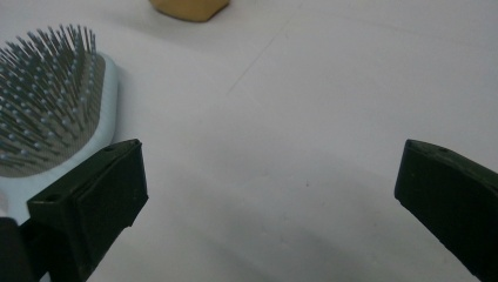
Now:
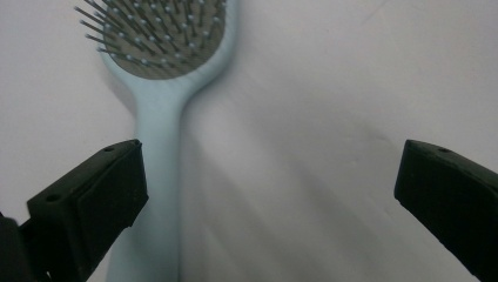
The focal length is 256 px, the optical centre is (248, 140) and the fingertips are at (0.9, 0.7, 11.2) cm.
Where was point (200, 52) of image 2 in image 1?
[73, 142]
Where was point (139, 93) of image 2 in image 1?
[10, 192]
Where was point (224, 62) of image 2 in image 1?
[99, 146]
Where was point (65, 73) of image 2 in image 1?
out of view
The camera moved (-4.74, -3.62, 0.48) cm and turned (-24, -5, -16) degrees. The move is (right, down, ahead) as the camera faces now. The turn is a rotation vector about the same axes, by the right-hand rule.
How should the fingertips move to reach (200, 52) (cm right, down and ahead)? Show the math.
In image 1: (73, 142)
Lens distortion: small
Corrected for the turn = (73, 142) rotated by (24, 5, 16) degrees = (106, -19)
Disparity in x = 106 - 200 = -94 px
Pixels from centre = 106 - 248 = -142 px
Depth = (focal length * move right - pixels from centre * move ahead) / disparity = (256 * (-4.74) - (-142) * 0.48) / (-94) = (-1213.44 - (-68.16)) / (-94) = -1145.28 / (-94) = 12.2 cm
Right of the camera = (x - centre x) * depth / focal length = (200 - 248) * 12.2 / 256 = -2.3 cm
Down from the camera = (y - centre y) * depth / focal length = (52 - 140) * 12.2 / 256 = -4.2 cm
Offset = (right, down, depth) - fingertips = (-2.3, -4.2, 12.2) - (0.9, 0.7, 11.2) = (-3.2, -4.9, 1.0) cm
Is that point where the fingertips would close? no
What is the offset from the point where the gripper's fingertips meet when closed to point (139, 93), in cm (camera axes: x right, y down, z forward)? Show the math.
In image 1: (10, 192)
Lens distortion: small
Corrected for the turn = (10, 192) rotated by (24, 5, 16) degrees = (47, 20)
Disparity in x = 47 - 139 = -92 px
Pixels from centre = 47 - 248 = -201 px
Depth = (focal length * move right - pixels from centre * move ahead) / disparity = (256 * (-4.74) - (-201) * 0.48) / (-92) = (-1213.44 - (-96.48)) / (-92) = -1116.96 / (-92) = 12.1 cm
Right of the camera = (x - centre x) * depth / focal length = (139 - 248) * 12.1 / 256 = -5.2 cm
Down from the camera = (y - centre y) * depth / focal length = (93 - 140) * 12.1 / 256 = -2.2 cm
Offset = (right, down, depth) - fingertips = (-5.2, -2.2, 12.1) - (0.9, 0.7, 11.2) = (-6.1, -2.9, 0.9) cm
Is that point where the fingertips would close? no
